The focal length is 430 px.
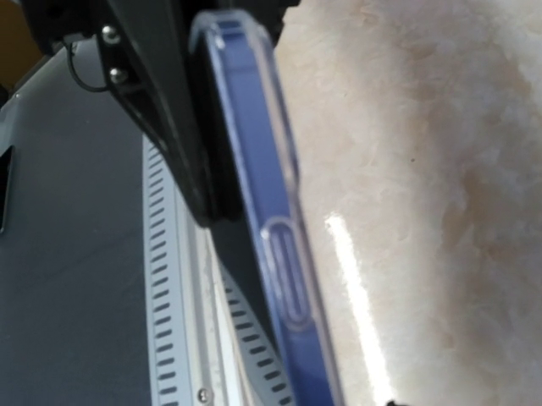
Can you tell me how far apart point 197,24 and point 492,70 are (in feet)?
0.778

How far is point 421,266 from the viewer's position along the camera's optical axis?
0.776 feet

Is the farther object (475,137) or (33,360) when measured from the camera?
(33,360)

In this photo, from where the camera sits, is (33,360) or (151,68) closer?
(151,68)

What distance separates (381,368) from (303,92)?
0.213 meters

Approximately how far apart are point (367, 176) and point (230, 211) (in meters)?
0.185

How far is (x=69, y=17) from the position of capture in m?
0.131

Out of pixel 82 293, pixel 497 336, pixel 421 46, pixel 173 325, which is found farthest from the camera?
pixel 82 293

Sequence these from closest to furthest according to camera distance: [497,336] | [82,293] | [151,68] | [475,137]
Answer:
[151,68] < [497,336] < [475,137] < [82,293]

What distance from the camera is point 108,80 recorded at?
136mm

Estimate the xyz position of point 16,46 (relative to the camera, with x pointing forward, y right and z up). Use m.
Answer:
(1.151, -0.755, 0.474)

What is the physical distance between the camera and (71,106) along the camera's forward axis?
1.848 ft

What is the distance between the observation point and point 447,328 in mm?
216

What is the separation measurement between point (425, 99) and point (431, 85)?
12mm

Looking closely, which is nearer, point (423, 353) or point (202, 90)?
point (202, 90)

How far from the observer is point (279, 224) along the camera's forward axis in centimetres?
7.8

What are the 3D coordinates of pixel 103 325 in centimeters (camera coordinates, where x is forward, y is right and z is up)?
(36.0, -14.4, -10.8)

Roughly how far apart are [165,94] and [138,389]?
280 millimetres

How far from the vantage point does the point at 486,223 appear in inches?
8.82

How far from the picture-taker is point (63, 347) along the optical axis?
15.02 inches

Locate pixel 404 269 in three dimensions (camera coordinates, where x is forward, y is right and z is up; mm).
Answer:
(241, 79, -38)

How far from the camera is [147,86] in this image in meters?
0.106
